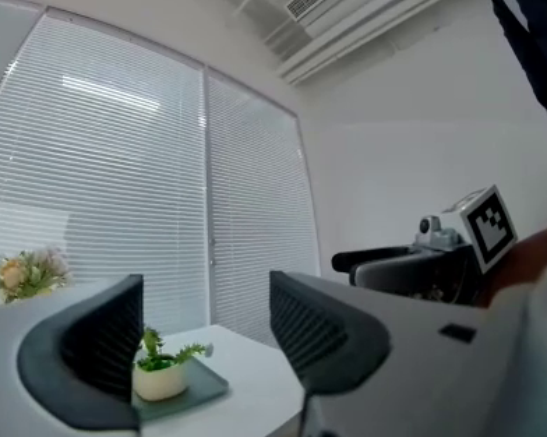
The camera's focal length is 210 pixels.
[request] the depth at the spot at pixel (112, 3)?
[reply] From the look of it, the spot at pixel (112, 3) is 55.2 centimetres from the camera.
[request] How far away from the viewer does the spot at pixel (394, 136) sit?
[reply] From the look of it, the spot at pixel (394, 136) is 155.9 centimetres from the camera.
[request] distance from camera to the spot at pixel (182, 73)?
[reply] From the look of it, the spot at pixel (182, 73) is 95.6 centimetres from the camera.
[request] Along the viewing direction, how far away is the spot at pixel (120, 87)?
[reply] In camera coordinates, the spot at pixel (120, 87) has a depth of 66.5 centimetres.
